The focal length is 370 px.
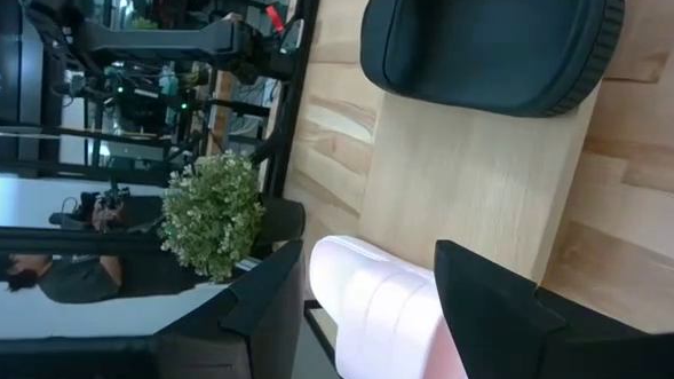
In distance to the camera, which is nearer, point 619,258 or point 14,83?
point 619,258

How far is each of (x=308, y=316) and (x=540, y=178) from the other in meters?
0.450

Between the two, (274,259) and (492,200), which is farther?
(492,200)

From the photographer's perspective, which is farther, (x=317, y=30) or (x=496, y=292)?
(x=317, y=30)

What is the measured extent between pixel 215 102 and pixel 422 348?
1586 mm

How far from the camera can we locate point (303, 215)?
0.630 m

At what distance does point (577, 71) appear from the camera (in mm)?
165

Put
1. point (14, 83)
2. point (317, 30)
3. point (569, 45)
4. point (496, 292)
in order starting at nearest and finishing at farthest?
point (496, 292)
point (569, 45)
point (317, 30)
point (14, 83)

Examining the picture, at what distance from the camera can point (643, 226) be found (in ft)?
0.656

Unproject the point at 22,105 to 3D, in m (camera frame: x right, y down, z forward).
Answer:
(-3.129, -0.831, 3.719)

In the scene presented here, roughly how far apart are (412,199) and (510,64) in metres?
0.140

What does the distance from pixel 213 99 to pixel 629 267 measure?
1635 mm

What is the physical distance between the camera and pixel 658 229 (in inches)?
7.62

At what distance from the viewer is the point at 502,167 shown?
0.778 ft

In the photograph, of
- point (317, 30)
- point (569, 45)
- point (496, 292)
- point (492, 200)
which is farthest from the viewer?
point (317, 30)

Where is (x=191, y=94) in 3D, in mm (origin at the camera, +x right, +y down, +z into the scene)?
(-734, -480, 1890)

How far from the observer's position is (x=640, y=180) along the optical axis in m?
0.203

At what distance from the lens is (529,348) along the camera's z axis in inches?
2.49

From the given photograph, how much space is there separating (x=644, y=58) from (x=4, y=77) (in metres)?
4.926

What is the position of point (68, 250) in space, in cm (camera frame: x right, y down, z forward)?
(-44.1, 10.0, 61.1)

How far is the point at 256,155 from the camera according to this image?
70.2 cm

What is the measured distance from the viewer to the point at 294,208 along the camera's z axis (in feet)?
2.055

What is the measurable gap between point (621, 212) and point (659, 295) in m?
0.047
